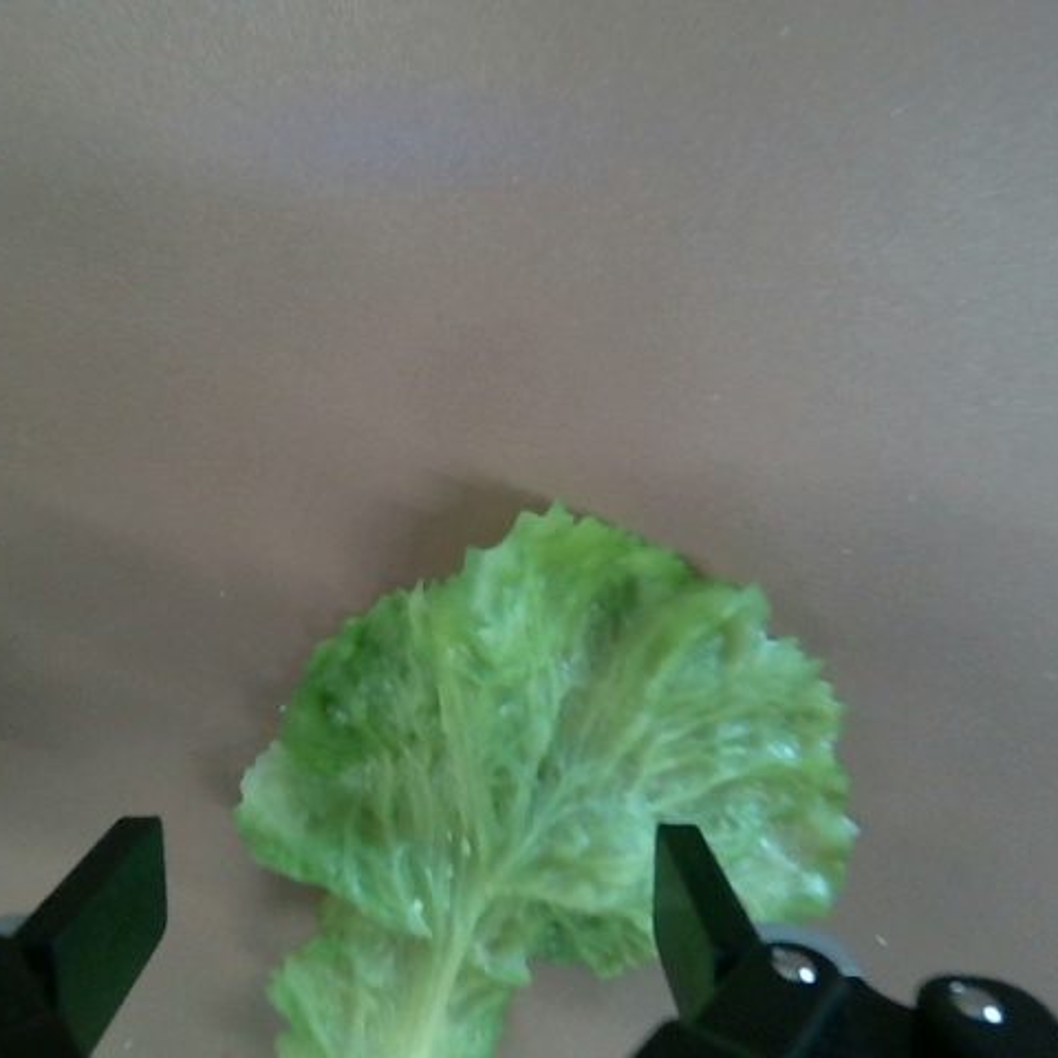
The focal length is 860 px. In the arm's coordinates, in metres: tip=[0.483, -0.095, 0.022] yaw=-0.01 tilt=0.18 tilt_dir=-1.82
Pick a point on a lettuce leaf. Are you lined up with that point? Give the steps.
Lettuce leaf: at (474, 770)
Going straight down, the gripper lands at: (423, 793)
Gap right in the picture ≈ 0.011 m
Gap up in the picture ≈ 0.006 m
Picture right, in the arm's axes = (cos(yaw), sin(yaw)) = (cos(-0.01), sin(-0.01)) = (1.000, -0.010)
Picture up, in the arm's axes = (-sin(yaw), cos(yaw)) = (0.010, 1.000)
Move = gap right * picture right + gap up * picture up = 0.011 * (1.000, -0.010) + 0.006 * (0.010, 1.000) = (0.011, 0.006) m
Target = tip + move = (0.483, -0.095) + (0.011, 0.006) = (0.494, -0.089) m
Distance to move = sqrt(0.011^2 + 0.006^2) = 0.013 m
Lined up (within 0.02 m)? 0.013 < 0.02, so yes
